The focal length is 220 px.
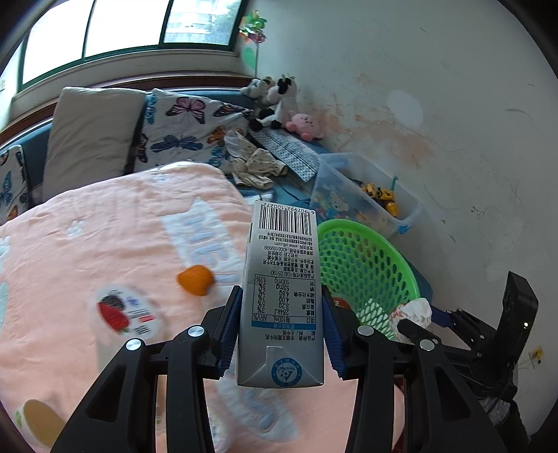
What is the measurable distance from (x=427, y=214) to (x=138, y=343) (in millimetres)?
1005

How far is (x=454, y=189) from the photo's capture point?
24.95 inches

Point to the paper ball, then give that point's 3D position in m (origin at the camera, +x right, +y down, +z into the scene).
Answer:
(412, 310), at (0.143, 0.078, 0.188)

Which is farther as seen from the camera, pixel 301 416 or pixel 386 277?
pixel 386 277

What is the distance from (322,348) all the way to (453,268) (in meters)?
0.98

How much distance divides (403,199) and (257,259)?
3.008 feet

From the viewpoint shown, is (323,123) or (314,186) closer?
(314,186)

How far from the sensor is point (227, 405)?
0.17 m

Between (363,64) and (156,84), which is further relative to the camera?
(156,84)

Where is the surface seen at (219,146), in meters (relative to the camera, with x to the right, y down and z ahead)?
(-0.286, -0.446, 0.966)

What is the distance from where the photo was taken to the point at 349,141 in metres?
0.97

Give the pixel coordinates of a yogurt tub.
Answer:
(126, 310)

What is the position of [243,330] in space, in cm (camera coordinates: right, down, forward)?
(-1.6, 4.3, 9.2)

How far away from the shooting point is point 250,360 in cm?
8.3

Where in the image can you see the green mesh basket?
(370, 265)

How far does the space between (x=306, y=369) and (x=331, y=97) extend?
47.62 inches

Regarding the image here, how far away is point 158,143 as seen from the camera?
2.740 ft

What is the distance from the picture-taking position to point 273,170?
3.370 ft

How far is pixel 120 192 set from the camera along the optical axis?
338 mm

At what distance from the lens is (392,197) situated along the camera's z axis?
79.6 cm

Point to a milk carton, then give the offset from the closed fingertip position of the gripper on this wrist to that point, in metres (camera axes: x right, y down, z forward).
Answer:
(281, 296), offset (0.002, -0.006, -0.028)
